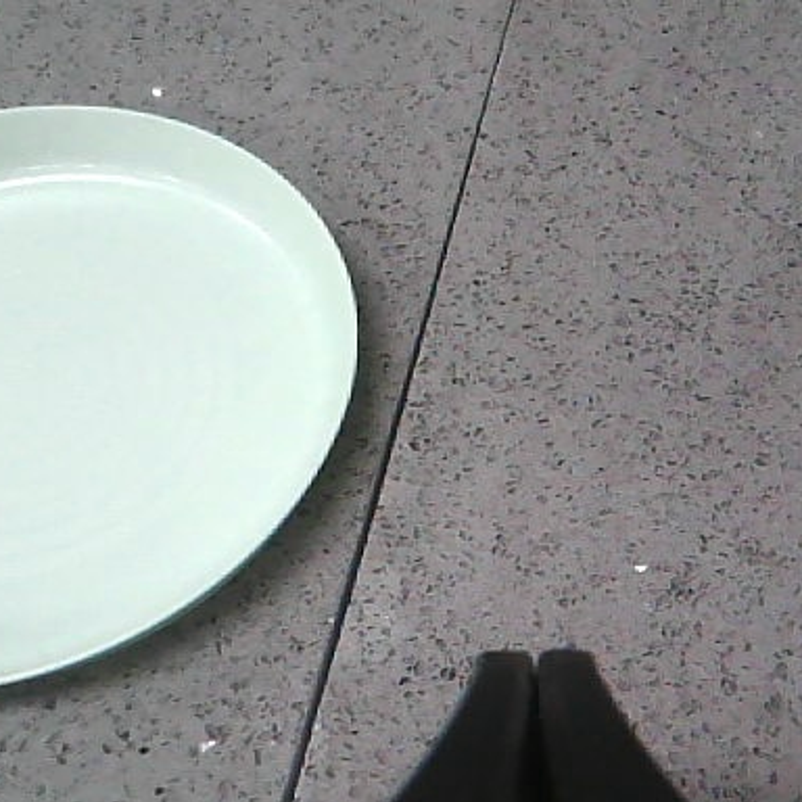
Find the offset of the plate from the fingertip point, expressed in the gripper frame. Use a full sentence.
In the end effector's own frame, reaching the plate takes a move of 120 mm to the left, 3 mm up and 198 mm forward.
